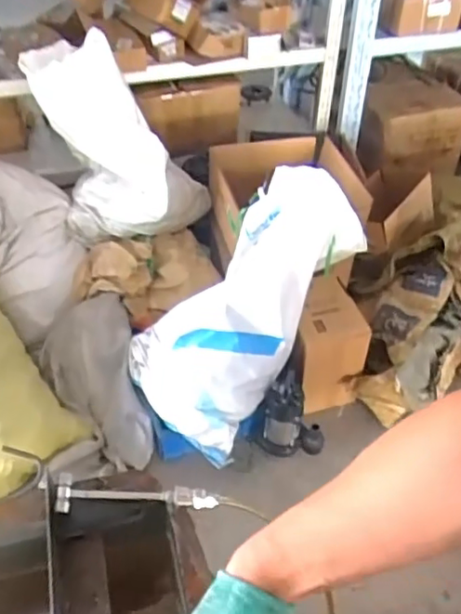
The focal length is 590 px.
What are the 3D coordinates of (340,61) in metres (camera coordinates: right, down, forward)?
(0.392, -0.874, 2.091)

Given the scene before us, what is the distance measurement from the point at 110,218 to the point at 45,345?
1.345 ft

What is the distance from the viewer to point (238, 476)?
1512mm

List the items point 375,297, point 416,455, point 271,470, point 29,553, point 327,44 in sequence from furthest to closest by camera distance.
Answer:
point 327,44 → point 375,297 → point 271,470 → point 29,553 → point 416,455

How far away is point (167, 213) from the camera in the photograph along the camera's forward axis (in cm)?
168.9

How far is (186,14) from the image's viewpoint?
71.75 inches

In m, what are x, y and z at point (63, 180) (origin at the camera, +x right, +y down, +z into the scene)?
(-0.592, -0.448, 2.082)

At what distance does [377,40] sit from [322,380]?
1.211m

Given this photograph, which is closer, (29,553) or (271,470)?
(29,553)

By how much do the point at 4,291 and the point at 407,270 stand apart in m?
1.144

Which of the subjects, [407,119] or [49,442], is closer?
[49,442]

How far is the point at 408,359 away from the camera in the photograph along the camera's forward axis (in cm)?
155.9

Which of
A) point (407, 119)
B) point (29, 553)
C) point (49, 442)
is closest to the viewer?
point (29, 553)

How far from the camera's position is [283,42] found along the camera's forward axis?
1928 mm

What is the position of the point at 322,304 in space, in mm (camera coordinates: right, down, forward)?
(231, -7, 1494)

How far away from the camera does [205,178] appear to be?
1.998 m

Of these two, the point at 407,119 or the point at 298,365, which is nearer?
the point at 298,365

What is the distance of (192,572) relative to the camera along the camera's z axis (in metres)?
0.595

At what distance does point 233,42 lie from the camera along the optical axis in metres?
1.870

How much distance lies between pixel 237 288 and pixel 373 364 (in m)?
0.474

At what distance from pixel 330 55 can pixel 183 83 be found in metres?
0.511

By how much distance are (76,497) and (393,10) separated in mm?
2035

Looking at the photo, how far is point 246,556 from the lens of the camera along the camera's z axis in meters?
0.471
